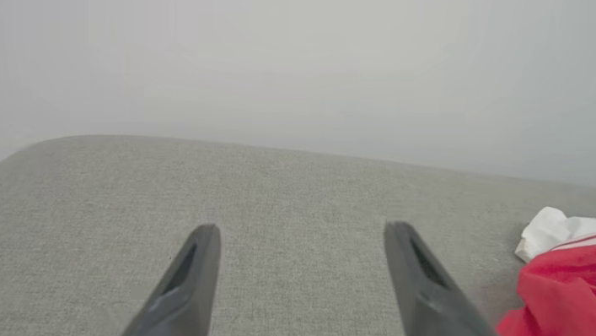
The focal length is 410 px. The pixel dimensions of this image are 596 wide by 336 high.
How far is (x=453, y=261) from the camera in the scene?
1.071 ft

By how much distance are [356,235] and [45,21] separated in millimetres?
493

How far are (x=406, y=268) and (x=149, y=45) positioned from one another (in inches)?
21.93

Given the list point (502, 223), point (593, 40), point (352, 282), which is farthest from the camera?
point (593, 40)

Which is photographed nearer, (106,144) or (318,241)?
(318,241)

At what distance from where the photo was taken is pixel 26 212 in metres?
0.345

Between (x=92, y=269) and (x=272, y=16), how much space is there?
391 millimetres

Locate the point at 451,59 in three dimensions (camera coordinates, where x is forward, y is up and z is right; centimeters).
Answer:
(58.9, 15.4, 21.8)

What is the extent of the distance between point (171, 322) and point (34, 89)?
0.631 m

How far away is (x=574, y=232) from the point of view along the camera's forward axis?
0.326 metres

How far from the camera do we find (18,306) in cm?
26.2

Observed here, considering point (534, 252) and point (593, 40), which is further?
point (593, 40)

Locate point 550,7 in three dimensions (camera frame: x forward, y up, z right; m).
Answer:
(0.559, 0.220, 0.346)

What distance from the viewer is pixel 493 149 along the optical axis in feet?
2.185

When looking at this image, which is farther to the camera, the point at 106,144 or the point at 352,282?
the point at 106,144

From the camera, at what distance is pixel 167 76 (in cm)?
58.4

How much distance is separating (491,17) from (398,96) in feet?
0.533

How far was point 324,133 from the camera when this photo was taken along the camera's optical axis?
637mm

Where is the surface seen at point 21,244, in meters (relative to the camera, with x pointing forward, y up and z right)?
(0.312, -0.058, -0.209)

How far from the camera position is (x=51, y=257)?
0.986 feet

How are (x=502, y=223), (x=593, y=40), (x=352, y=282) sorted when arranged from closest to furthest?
(x=352, y=282)
(x=502, y=223)
(x=593, y=40)

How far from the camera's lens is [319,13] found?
1.804 feet

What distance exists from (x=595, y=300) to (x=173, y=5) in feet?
1.750
